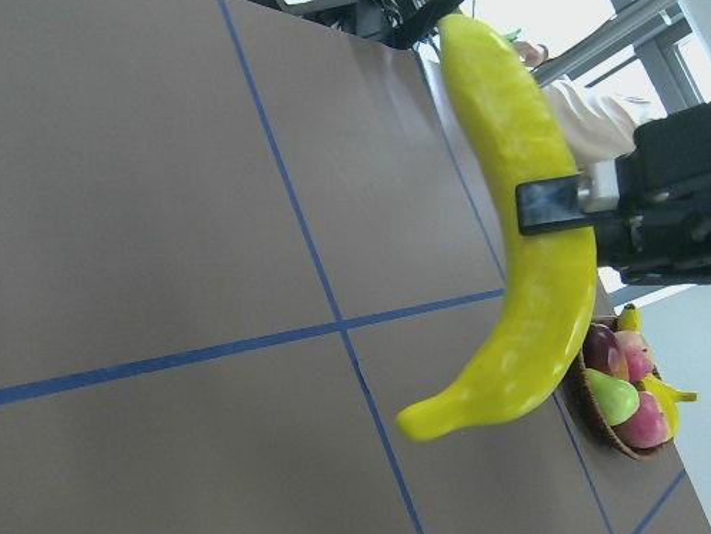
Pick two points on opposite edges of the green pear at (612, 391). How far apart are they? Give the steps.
Actual size ≈ 5.2 cm
Edge pixels: (596, 399), (630, 384)
Size in the image = √((630 - 596)² + (399 - 384)²) = 37 px
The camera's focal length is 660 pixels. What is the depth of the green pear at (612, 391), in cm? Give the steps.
Depth = focal length · actual size / size in the image = 660 · 5.2 / 37 = 92.8 cm
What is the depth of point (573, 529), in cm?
85.2
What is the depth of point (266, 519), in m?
0.521
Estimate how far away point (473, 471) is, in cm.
74.2
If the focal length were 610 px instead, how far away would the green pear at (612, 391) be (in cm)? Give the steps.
Depth = focal length · actual size / size in the image = 610 · 5.2 / 37 = 85.7 cm
